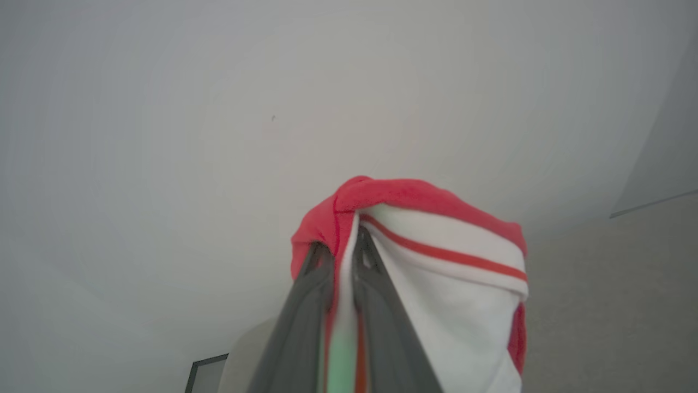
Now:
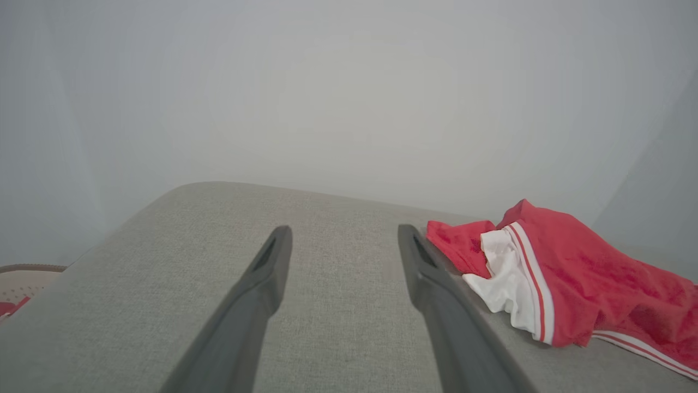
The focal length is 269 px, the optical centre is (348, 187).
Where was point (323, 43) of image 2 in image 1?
[312, 171]
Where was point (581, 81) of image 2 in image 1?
[612, 98]
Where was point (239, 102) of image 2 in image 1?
[255, 239]
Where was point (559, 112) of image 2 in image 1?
[593, 136]
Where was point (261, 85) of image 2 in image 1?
[268, 222]
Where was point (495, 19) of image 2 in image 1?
[491, 81]
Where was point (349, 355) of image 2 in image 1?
out of view
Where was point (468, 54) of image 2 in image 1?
[469, 124]
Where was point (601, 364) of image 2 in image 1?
out of view
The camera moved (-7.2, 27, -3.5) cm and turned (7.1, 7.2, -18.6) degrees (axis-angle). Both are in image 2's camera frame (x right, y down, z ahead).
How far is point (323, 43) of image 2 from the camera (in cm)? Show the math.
Same point in image 1: (312, 171)
Lens distortion: small
With the camera's turn undone = (312, 171) rotated by (-7.1, -7.2, 18.6) degrees = (279, 187)
Parallax in y = 187 - 43 = 144 px
Pixels from centre = 187 - 187 = 0 px
Depth = (focal length · move down - pixels from centre · move ahead) / parallax = (269 · 27 - 0 · (-3.5)) / 144 = (7263 - 0) / 144 = 7263 / 144 = 50.4 cm
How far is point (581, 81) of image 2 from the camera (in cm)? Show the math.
Same point in image 1: (612, 98)
Lens distortion: too large to triangulate
Estimated depth ≈ 54.1 cm
